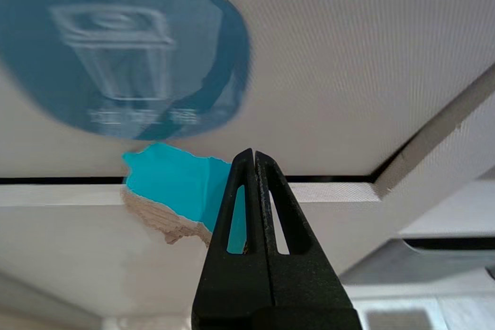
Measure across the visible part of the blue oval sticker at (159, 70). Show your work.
True span ≈ 9.4 cm
Edge pixels: (9, 70), (248, 70)
Span in pixels = 248 - 9 = 239 px
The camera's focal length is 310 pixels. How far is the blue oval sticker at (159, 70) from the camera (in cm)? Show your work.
Depth = focal length × true span / span in pixels = 310 × 9.4 / 239 = 12.2 cm
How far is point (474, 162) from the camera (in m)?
0.188
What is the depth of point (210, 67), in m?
0.126
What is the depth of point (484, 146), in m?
0.174
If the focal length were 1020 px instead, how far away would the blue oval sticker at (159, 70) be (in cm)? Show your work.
Depth = focal length × true span / span in pixels = 1020 × 9.4 / 239 = 40.1 cm
